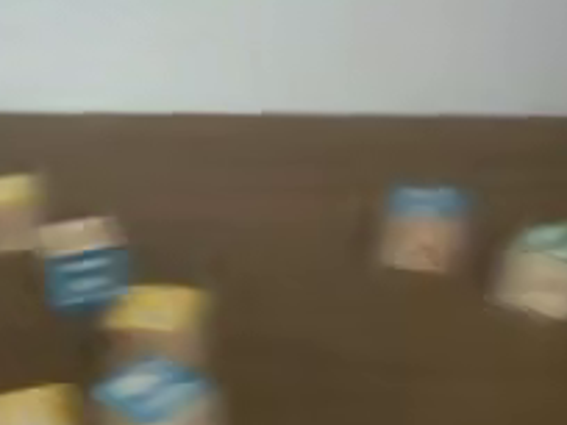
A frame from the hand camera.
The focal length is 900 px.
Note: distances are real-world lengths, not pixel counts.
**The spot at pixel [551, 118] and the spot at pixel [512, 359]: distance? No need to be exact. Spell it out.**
Eleven inches.

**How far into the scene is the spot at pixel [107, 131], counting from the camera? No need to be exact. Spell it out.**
Twenty-five inches.

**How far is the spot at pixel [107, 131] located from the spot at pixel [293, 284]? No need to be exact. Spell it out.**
Nine inches.

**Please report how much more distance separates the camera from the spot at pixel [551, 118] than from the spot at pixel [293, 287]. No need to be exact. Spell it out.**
Seven inches.

